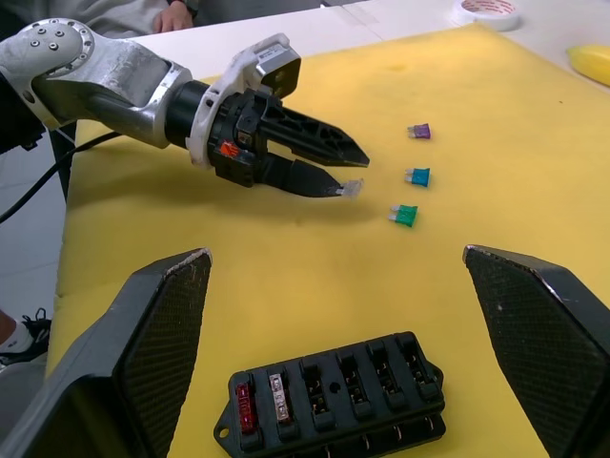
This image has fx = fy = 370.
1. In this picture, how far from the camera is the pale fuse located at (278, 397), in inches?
6.2 in
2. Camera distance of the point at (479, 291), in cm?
10.0 cm
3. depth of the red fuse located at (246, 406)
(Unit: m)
0.156 m
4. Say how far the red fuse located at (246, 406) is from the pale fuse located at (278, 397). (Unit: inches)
0.5 in
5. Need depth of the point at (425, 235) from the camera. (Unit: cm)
25.6 cm
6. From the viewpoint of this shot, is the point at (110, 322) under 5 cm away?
No
